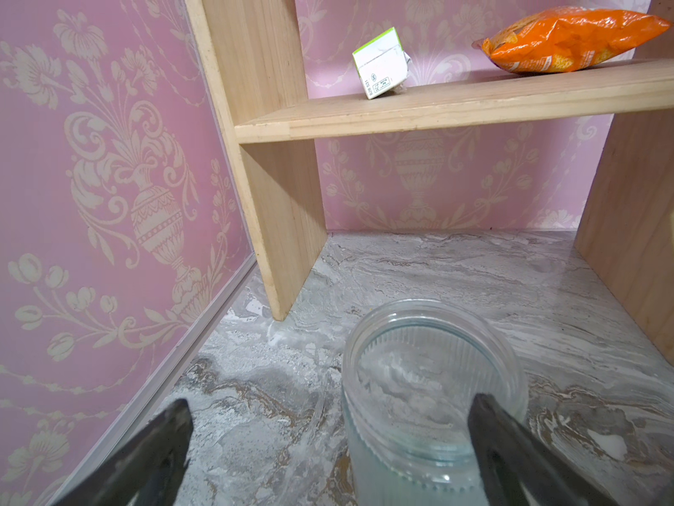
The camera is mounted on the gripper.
How far into the scene is the spot at (x=588, y=57), counting from the camera (cm)? A rough figure will do.
Answer:
Roughly 26 cm.
Does the spot at (x=208, y=448) or the spot at (x=437, y=60) sit farther from the camera?
Answer:
That would be the spot at (x=437, y=60).
Of the spot at (x=14, y=316) and the spot at (x=493, y=218), which sits deeper in the scene?
Answer:
The spot at (x=493, y=218) is the farther one.
How much is the distance from the spot at (x=437, y=60) to the spot at (x=14, y=316) (cm)? A rough figure will do.
Answer:
They're about 55 cm apart.
Could you check which is nearer to the camera, the spot at (x=577, y=241) or the spot at (x=101, y=471)?
Answer:
The nearer one is the spot at (x=101, y=471).
